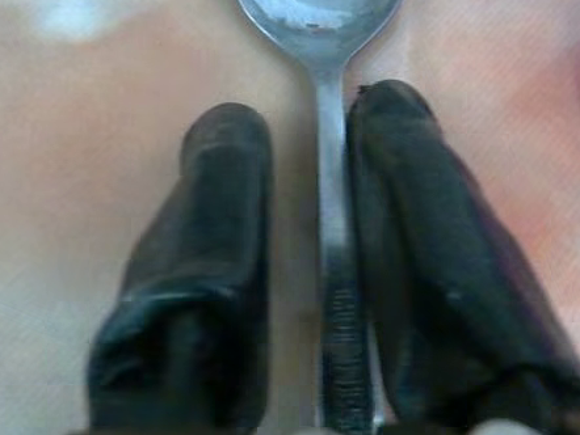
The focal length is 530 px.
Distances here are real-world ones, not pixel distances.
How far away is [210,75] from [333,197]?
4.0 centimetres

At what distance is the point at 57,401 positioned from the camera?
0.094 m

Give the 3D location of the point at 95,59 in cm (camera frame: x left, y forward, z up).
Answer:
(4.2, 11.4, 3.4)

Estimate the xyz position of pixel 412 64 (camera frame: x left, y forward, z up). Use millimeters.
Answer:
(-25, 107, 32)

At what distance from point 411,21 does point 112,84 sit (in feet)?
0.213

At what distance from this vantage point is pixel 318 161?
0.101 metres

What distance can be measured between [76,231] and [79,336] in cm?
2.0

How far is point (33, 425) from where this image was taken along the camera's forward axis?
0.094 m

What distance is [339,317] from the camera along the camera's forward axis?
0.267 ft

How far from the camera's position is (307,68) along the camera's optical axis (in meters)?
0.108

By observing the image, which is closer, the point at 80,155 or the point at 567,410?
the point at 567,410

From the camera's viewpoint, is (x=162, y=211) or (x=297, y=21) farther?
(x=297, y=21)

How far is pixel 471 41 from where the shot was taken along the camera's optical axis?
0.109 metres

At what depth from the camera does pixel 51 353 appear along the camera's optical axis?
0.318 ft

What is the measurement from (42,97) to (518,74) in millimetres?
100

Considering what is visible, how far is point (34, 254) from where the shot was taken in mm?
102

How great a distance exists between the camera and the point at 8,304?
0.327 ft

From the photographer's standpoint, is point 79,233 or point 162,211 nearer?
point 162,211

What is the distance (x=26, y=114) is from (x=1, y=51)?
1.7cm

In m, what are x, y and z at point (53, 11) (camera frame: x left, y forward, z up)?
(0.053, 0.118, 0.047)

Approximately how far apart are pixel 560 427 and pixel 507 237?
0.024 m
